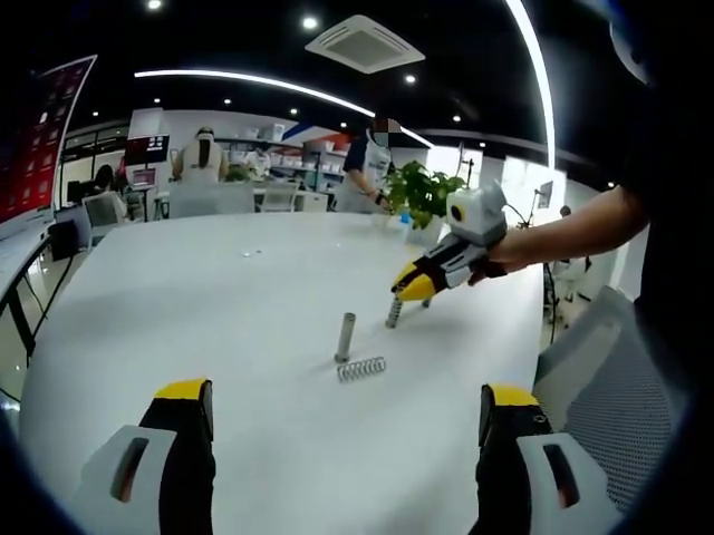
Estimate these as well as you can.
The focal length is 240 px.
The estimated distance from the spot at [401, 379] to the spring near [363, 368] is 4.1cm.
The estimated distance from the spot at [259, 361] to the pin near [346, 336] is 9.4cm.
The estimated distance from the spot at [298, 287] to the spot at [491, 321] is 35.0cm.
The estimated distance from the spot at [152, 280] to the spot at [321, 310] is 31.5cm.
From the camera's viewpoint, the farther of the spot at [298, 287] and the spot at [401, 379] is the spot at [298, 287].
